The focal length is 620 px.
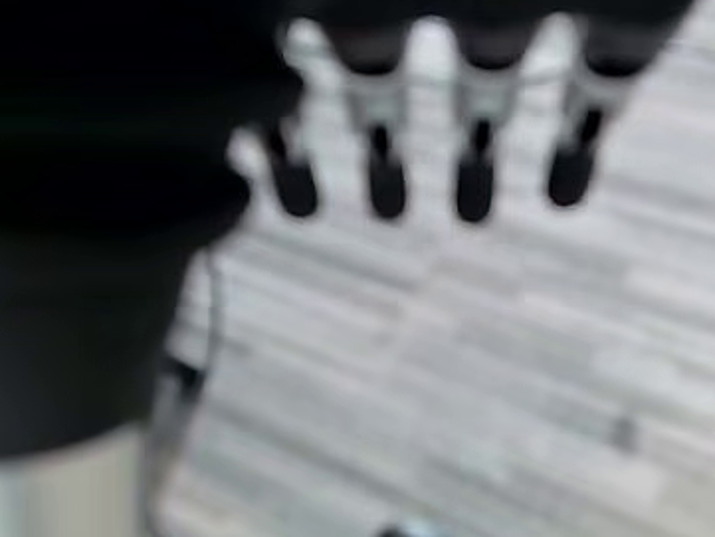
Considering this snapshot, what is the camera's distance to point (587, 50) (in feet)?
0.35

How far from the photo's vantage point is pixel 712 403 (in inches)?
23.55

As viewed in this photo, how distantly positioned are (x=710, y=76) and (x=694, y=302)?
323mm

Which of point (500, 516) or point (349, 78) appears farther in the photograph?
point (500, 516)

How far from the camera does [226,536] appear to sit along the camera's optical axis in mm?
670

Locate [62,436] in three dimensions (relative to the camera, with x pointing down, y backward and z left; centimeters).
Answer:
(2.1, -8.1, 3.6)

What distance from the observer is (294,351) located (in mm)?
749

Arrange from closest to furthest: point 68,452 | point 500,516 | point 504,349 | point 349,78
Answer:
point 68,452, point 349,78, point 500,516, point 504,349

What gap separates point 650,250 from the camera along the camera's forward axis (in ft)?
2.27

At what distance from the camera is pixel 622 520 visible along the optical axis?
1.872 ft

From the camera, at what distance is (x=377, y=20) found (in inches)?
3.87

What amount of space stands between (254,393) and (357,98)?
25.09 inches

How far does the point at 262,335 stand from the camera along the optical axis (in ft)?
2.53

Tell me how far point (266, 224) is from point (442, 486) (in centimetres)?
41.0

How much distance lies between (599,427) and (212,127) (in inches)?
25.05

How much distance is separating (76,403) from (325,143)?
2.710 ft

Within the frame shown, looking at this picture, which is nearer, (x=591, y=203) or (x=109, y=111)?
(x=109, y=111)

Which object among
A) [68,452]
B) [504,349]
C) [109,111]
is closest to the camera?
[109,111]

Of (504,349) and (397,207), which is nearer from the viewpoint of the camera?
(397,207)

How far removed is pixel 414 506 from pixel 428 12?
2.003 ft

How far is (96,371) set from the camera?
77mm

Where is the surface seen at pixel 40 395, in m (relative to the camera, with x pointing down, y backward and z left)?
(0.015, -0.076, 0.036)

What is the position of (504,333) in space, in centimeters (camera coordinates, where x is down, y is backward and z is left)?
(7.4, -69.1, -16.7)
